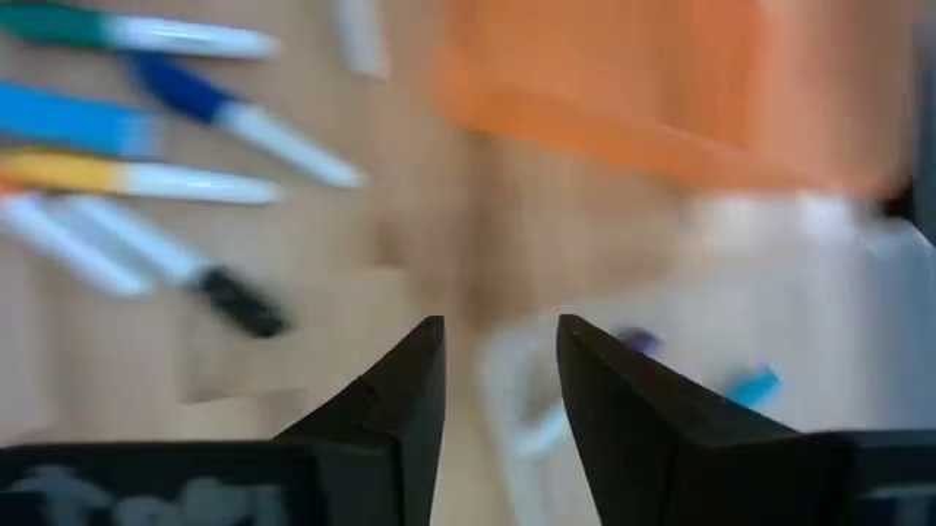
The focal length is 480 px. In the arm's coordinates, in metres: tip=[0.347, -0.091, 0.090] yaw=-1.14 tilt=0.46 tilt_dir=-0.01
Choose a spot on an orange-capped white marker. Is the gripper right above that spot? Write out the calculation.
Orange-capped white marker: pixel (27, 221)
Spot straight below the gripper: (443, 316)
Offset right in the picture ≈ -0.147 m
Offset up in the picture ≈ 0.035 m
Picture right, in the arm's axes = (cos(yaw), sin(yaw)) = (cos(-1.14), sin(-1.14)) = (0.418, -0.909)
Picture up, in the arm's axes = (-sin(yaw), cos(yaw)) = (0.909, 0.418)
Move = offset right × picture right + offset up × picture up = -0.147 × (0.418, -0.909) + 0.035 × (0.909, 0.418) = (-0.030, 0.148) m
Target = tip + move = (0.347, -0.091) + (-0.030, 0.148) = (0.317, 0.057) m
Distance to move = √((-0.030)² + 0.148²) = 0.151 m
Lined up (within 0.02 m)? 0.151 ≥ 0.02, so no
